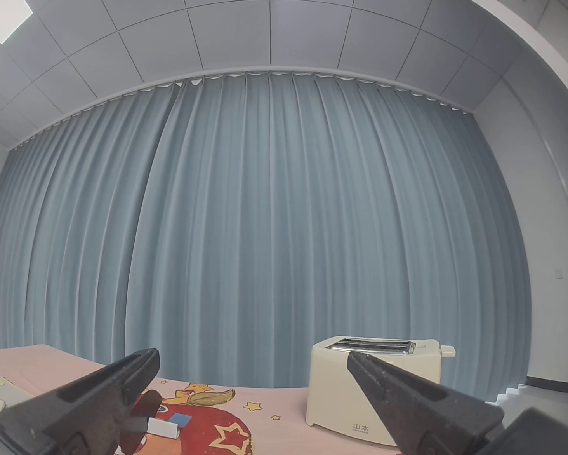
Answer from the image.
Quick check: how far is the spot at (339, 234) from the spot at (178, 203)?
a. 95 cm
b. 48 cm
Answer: a
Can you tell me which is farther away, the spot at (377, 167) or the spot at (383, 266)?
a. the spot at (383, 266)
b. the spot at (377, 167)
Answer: b
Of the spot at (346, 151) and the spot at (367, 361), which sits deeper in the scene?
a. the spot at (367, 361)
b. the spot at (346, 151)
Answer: b
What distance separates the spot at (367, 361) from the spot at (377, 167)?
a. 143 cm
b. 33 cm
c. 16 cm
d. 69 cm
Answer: a
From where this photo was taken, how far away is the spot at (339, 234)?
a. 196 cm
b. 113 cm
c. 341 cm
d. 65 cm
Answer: b
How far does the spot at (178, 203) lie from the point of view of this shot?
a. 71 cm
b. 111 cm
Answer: b
